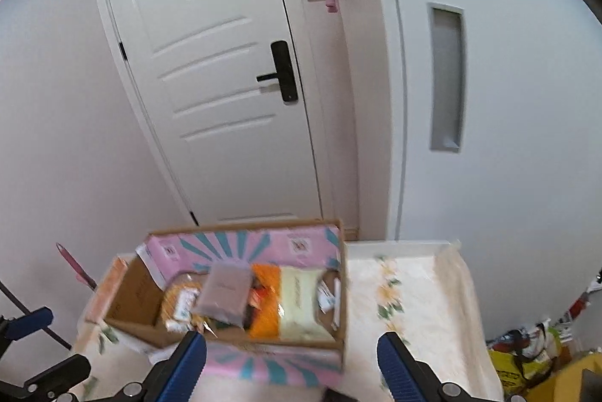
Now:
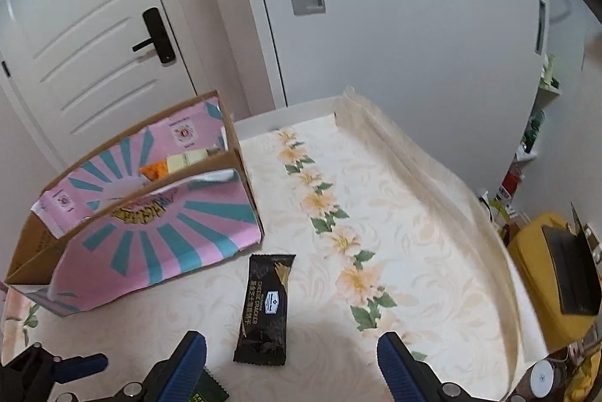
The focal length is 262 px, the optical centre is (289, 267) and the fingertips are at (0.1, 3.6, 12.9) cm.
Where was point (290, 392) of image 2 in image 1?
out of view
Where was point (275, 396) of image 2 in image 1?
out of view
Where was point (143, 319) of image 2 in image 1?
[226, 399]
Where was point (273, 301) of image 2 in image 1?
out of view
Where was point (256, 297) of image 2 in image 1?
out of view
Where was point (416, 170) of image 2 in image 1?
[474, 354]
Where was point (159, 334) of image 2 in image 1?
out of view
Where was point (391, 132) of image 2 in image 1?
[473, 312]
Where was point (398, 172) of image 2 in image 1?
[463, 346]
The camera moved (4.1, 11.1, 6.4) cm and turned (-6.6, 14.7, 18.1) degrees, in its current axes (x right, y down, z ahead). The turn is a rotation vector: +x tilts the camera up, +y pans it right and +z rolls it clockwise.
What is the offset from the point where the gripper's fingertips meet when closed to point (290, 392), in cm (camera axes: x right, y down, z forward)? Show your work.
Match in image 1: out of view, so can't triangulate
Depth by eye ≈ 17.3 cm
Right of the camera ≈ 0.1 cm
Down from the camera ≈ 8.9 cm
From the fingertips = (right, down, depth) − fingertips = (0.1, 8.9, 17.3) − (0.1, 3.6, 12.9) = (0.0, 5.3, 4.4) cm
Would the fingertips close on that exact spot? no
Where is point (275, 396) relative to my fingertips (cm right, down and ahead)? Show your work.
Match in image 1: out of view, so can't triangulate
Depth by eye ≈ 17.3 cm
Right of the camera ≈ -1.1 cm
Down from the camera ≈ 9.3 cm
From the fingertips = (right, down, depth) − fingertips = (-1.1, 9.3, 17.3) − (0.1, 3.6, 12.9) = (-1.2, 5.7, 4.4) cm
Would the fingertips close on that exact spot? no
